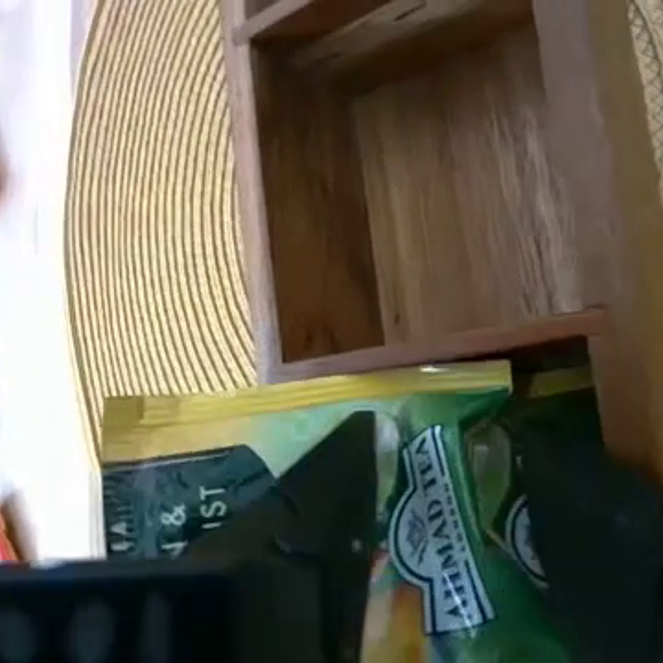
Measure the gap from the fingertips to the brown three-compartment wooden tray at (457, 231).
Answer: That's about 6.0 cm.
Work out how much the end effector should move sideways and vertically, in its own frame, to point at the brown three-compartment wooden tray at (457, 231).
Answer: Move the gripper 0.3 cm right and 2.9 cm up.
